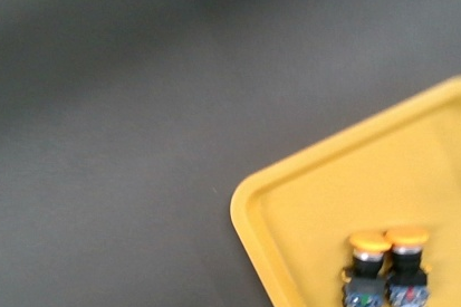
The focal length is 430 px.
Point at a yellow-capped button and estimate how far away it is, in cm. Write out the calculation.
Location: (365, 241)
Edges: (349, 242), (389, 242)
Size in pixels = 389 - 349 = 40 px
Real size: about 3.5 cm
Depth = focal length * real size / size in pixels = 430 * 3.5 / 40 = 37.6 cm
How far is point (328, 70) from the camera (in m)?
0.409
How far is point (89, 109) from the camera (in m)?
0.433
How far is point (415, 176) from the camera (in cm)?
41.9
